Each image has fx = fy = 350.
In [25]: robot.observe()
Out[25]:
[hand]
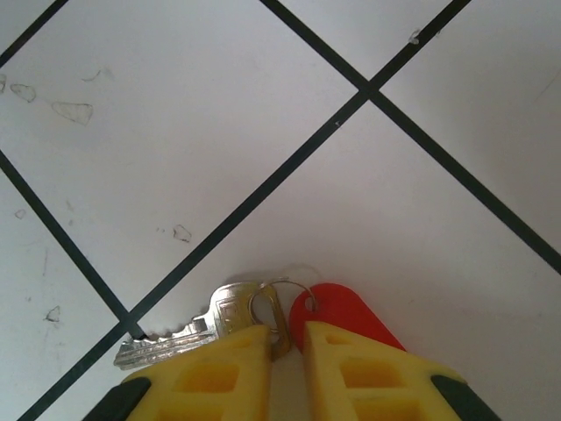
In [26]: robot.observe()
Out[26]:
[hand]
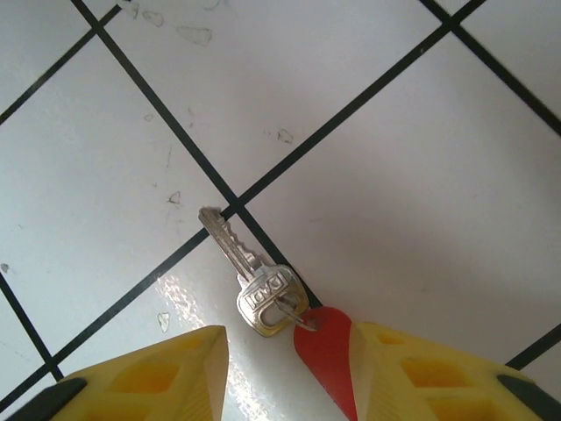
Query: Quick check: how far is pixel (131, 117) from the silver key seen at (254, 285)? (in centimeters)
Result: 8.4
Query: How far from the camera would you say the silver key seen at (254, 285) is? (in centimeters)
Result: 12.6
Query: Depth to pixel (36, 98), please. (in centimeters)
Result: 14.9
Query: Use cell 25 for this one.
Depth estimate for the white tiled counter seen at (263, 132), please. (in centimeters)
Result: 10.5
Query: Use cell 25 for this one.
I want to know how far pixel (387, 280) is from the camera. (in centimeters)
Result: 9.6
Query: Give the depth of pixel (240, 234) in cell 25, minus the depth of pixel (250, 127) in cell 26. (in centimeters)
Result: -2.9
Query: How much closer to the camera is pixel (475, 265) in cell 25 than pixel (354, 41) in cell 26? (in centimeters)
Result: 3.4
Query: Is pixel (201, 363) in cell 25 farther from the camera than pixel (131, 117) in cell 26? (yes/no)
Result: no
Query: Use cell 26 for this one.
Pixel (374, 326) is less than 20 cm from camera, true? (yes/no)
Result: yes
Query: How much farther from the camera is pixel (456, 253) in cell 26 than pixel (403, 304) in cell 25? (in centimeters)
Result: 2.1
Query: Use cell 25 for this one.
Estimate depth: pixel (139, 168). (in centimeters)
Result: 10.9
